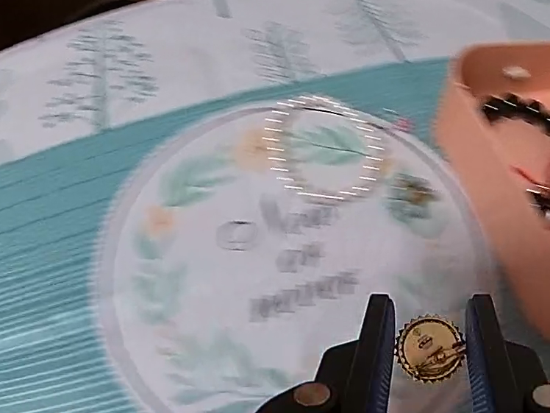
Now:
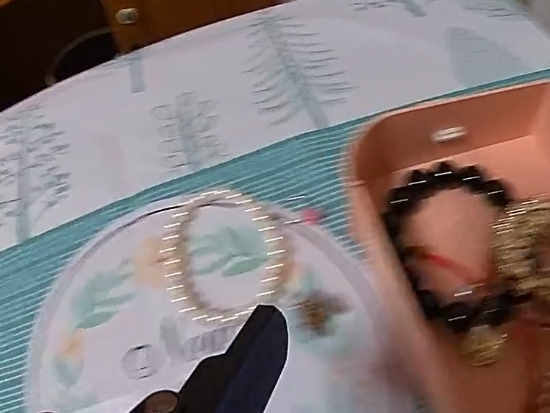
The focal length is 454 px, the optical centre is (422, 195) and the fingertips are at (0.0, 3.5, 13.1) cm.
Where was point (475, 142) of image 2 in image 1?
[532, 85]
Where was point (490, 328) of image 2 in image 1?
out of view
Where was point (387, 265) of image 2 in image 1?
[491, 155]
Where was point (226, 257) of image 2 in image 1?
[327, 150]
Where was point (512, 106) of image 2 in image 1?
out of view
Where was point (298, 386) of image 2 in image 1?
[398, 259]
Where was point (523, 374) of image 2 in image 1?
out of view
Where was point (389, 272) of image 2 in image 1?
[493, 161]
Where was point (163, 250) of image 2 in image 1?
[265, 138]
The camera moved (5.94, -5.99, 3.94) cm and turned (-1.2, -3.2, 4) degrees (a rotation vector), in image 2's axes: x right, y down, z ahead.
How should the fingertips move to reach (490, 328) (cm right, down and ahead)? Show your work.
In image 1: out of view, so can't triangulate
Depth by eye: about 20.4 cm
Right of the camera: about 3.2 cm
Down from the camera: about 6.2 cm
From the fingertips = (right, down, depth) - fingertips = (3.2, 6.2, 20.4) - (0.0, 3.5, 13.1) = (3.2, 2.7, 7.3) cm
Is that point where the fingertips would close? no
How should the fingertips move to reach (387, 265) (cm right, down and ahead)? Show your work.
In image 1: (491, 155)
Lens distortion: small
Corrected for the turn = (491, 155) rotated by (1.2, 3.2, -4) degrees = (514, 139)
Parallax in x = 514 - 387 = 127 px
Pixels from centre = 514 - 422 = 92 px
Depth = (focal length * move right - pixels from centre * move ahead) / parallax = (454 * 5.94 - 92 * 3.94) / 127 = (2696.76 - 362.48) / 127 = 2334.28 / 127 = 18.4 cm
Right of the camera = (x - centre x) * depth / focal length = (387 - 422) * 18.4 / 454 = -1.4 cm
Down from the camera = (y - centre y) * depth / focal length = (265 - 195) * 18.4 / 454 = 2.8 cm
From the fingertips = (right, down, depth) - fingertips = (-1.4, 2.8, 18.4) - (0.0, 3.5, 13.1) = (-1.4, -0.7, 5.3) cm
Is that point where the fingertips would close? no
